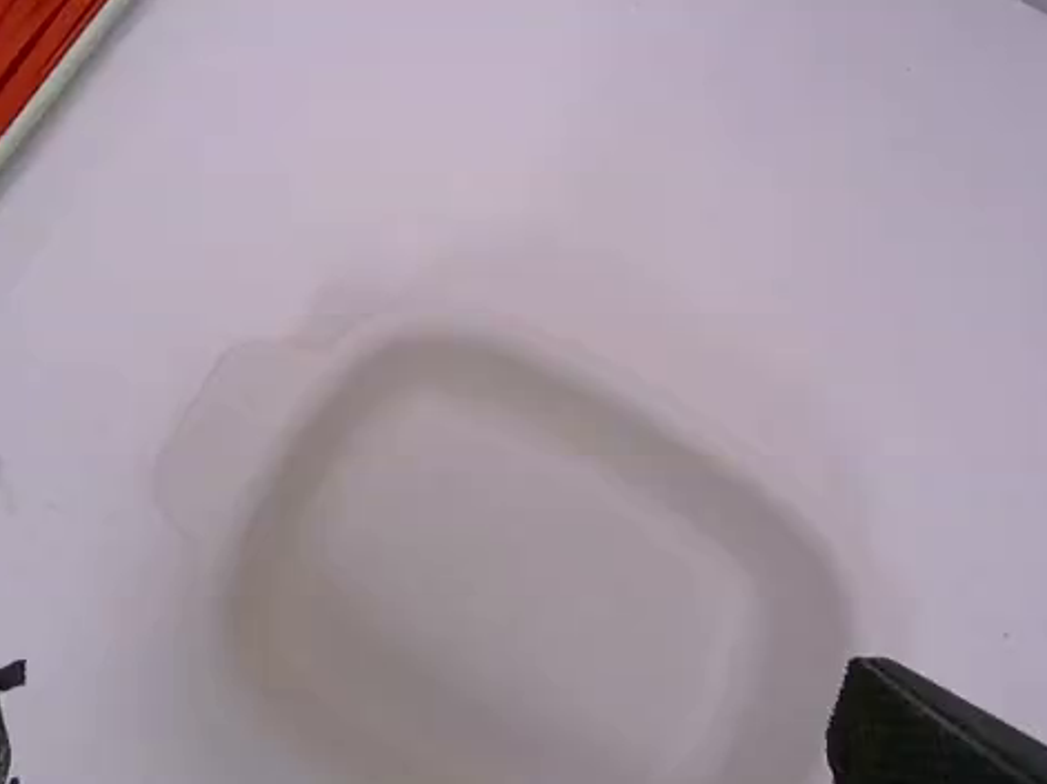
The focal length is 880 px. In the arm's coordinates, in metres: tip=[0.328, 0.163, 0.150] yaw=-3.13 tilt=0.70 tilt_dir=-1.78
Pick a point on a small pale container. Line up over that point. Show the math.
Small pale container: at (532, 587)
Where the gripper would land: (326, 637)
Gap right in the image: about 0.067 m
Gap up in the image: about 0.015 m
Image right, in the arm's axes = (cos(yaw), sin(yaw)) = (cos(-3.13), sin(-3.13)) = (-1.000, -0.012)
Image up, in the arm's axes = (-sin(yaw), cos(yaw)) = (0.012, -1.000)
Move = gap right * image right + gap up * image up = 0.067 * (-1.000, -0.012) + 0.015 * (0.012, -1.000) = (-0.067, -0.016) m
New position = tip + move = (0.328, 0.163) + (-0.067, -0.016) = (0.261, 0.147) m
Distance to move = sqrt((-0.067)^2 + (-0.016)^2) = 0.069 m
Lined up to begin with (within 0.02 m)? 0.069 >= 0.02, so no
